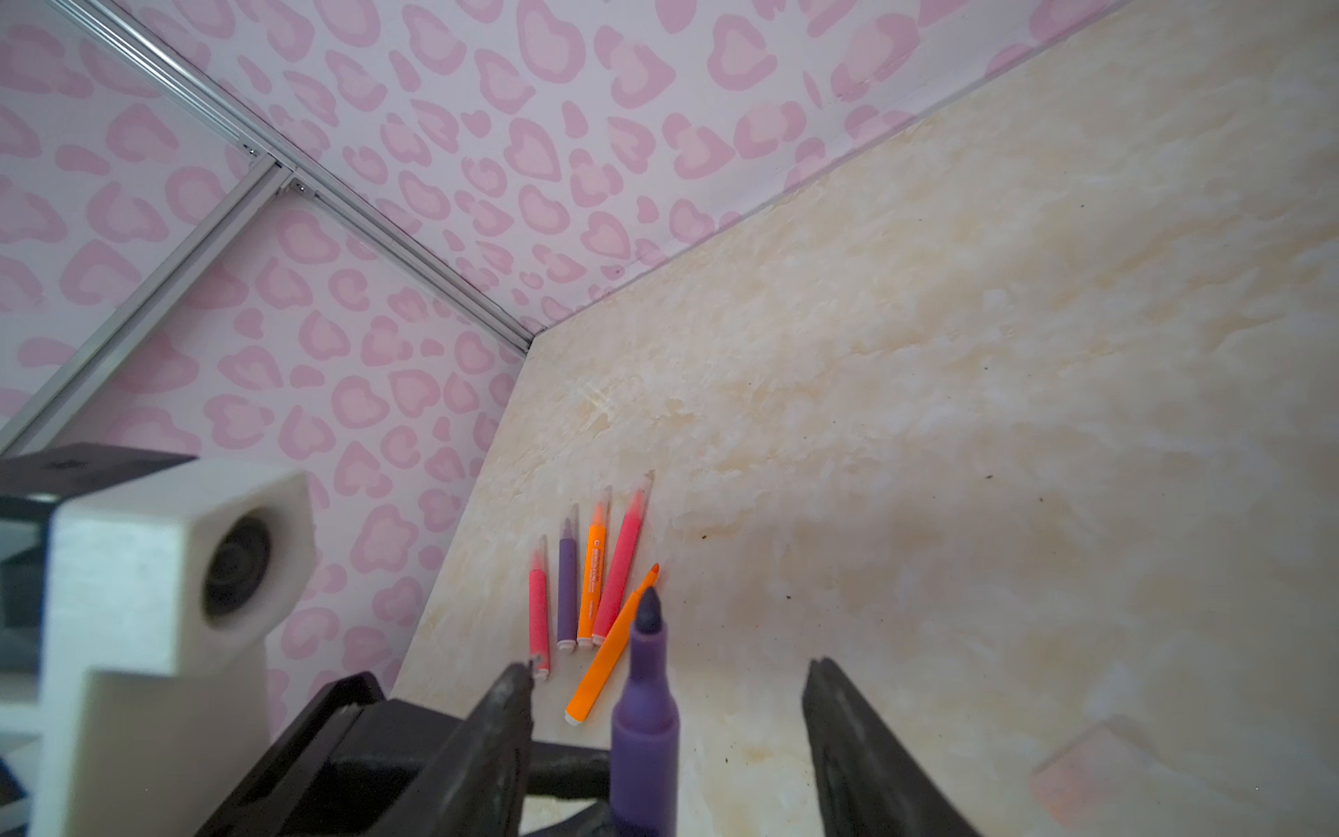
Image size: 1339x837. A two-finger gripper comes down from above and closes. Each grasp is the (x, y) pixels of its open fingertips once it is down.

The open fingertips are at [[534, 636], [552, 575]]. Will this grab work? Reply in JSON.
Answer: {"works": false, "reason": "slips"}

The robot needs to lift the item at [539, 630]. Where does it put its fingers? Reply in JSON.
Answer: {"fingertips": [[525, 617], [562, 591]]}

